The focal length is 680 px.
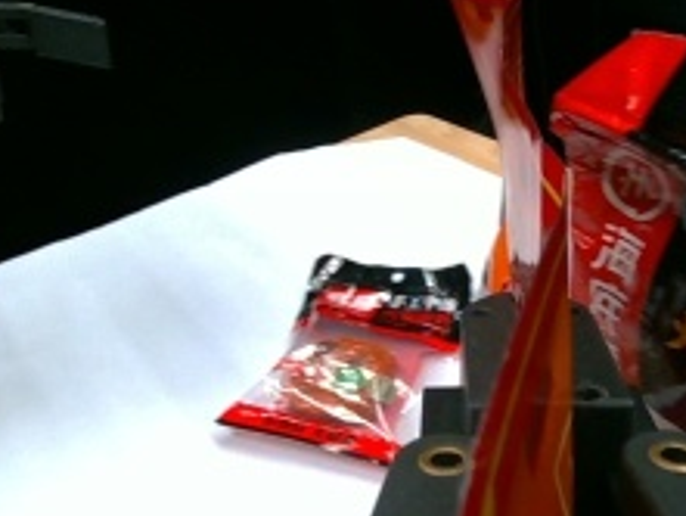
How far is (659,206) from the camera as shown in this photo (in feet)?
0.668

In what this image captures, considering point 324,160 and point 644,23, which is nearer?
point 324,160

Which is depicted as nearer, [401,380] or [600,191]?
[600,191]

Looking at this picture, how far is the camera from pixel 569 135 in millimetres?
217

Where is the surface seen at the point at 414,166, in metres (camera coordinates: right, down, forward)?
(0.069, -0.085, 0.634)

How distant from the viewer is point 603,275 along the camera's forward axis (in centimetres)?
22.6

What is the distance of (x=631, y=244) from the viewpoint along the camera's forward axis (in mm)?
214

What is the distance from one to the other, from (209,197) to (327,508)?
381 mm

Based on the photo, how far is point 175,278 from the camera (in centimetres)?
53.6

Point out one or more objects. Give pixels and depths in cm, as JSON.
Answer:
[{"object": "orange packet", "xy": [513, 442], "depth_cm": 5.8}]

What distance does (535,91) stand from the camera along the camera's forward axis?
163.3cm

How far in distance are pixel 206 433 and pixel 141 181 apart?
1052 mm

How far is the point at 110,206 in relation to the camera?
135.0 centimetres

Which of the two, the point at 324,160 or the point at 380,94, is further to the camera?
the point at 380,94

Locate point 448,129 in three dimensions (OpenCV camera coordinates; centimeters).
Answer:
(11.5, -13.8, 72.5)

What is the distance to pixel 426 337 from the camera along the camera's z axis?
1.339 ft

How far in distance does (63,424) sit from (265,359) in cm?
11.9

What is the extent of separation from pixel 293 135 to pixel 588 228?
1330mm
